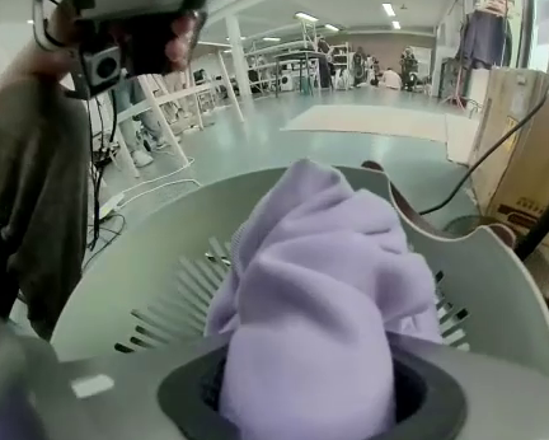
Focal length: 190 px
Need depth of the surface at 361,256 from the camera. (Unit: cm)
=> 8.2cm
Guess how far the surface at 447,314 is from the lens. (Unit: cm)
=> 11.4cm
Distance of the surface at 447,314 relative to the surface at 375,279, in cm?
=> 11.9cm
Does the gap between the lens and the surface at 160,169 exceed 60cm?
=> Yep
